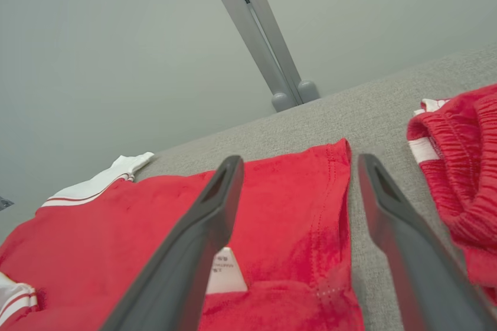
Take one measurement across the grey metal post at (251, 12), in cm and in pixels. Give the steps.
True size ≈ 6.4 cm
Opposite edges: (233, 22), (268, 4)
Size in pixels = √((268 − 233)² + (22 − 4)²) = 39 px
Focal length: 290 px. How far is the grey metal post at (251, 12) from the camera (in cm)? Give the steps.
Depth = focal length × true size ÷ size in pixels = 290 × 6.4 ÷ 39 = 47.6 cm
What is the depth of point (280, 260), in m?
0.168
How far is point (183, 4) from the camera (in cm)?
44.0
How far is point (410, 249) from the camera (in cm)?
7.0
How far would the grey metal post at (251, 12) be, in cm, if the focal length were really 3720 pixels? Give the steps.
Depth = focal length × true size ÷ size in pixels = 3720 × 6.4 ÷ 39 = 610.5 cm
